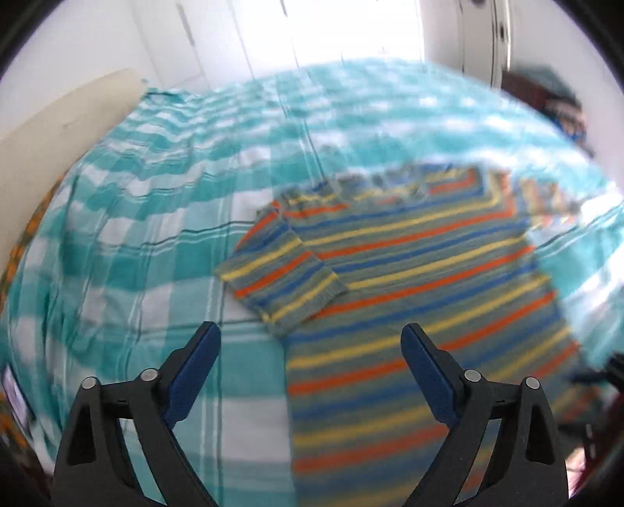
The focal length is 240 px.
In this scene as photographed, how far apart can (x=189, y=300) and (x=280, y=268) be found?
0.142 meters

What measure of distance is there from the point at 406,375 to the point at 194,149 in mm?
725

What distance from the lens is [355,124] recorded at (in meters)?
0.526

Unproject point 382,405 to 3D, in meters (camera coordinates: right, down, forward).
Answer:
(0.071, 0.141, 0.192)

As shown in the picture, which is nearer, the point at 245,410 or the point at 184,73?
the point at 245,410

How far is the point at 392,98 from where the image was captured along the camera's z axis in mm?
611

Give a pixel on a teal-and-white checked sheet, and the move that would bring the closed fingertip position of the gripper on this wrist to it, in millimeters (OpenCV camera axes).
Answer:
[164, 304], offset (-220, 37, 185)

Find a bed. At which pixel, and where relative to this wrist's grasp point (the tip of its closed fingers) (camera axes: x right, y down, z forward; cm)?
(117, 242), offset (-39.3, -6.7, 25.0)

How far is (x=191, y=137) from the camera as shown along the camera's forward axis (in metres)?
0.681

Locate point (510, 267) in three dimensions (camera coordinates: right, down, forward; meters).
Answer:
(0.274, 0.013, 0.241)

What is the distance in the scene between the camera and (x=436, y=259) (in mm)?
280

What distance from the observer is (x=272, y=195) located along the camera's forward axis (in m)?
0.413

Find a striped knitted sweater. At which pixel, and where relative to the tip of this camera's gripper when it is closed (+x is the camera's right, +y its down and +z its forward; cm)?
(410, 273), offset (12.5, -1.6, 14.6)

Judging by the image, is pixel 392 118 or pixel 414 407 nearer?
pixel 414 407

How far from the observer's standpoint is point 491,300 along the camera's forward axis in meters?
0.226

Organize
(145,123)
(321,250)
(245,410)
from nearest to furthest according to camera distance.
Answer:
(245,410)
(321,250)
(145,123)

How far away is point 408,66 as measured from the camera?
927 mm

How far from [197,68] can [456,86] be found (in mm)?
1905

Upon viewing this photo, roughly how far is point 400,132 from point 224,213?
0.423 metres

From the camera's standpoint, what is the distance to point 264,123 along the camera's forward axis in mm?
636
